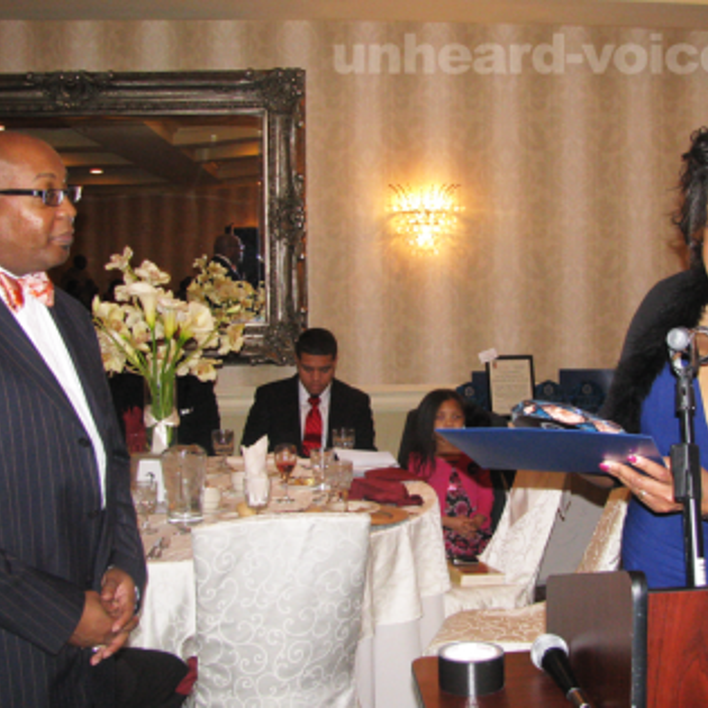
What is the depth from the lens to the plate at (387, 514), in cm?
293.8
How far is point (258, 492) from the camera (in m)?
2.945
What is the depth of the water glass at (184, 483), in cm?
284.4
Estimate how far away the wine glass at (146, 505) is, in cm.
279.7
